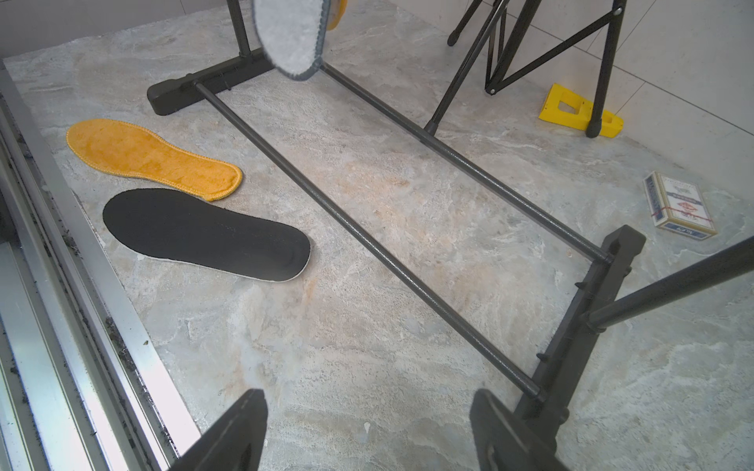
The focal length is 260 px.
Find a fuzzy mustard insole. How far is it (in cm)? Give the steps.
Location: (119, 148)
Edge pixels: (66, 133), (240, 181)
Apparent size = √((240 - 66)² + (181 - 133)²) = 180 px
True size ≈ 24.3 cm
Distance = focal length · true size / apparent size = 260 · 24.3 / 180 = 35.1 cm
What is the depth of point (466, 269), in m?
0.306
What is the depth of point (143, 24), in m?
0.500
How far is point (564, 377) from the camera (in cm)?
23.6
